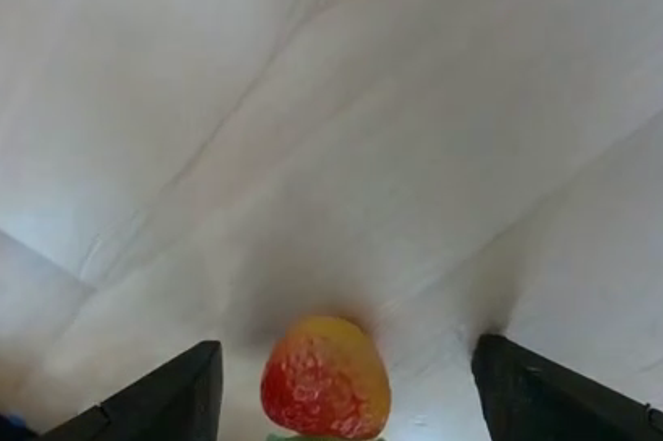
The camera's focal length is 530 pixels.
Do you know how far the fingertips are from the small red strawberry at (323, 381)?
The gap between the jaw tips and the small red strawberry at (323, 381) is about 16 millimetres.
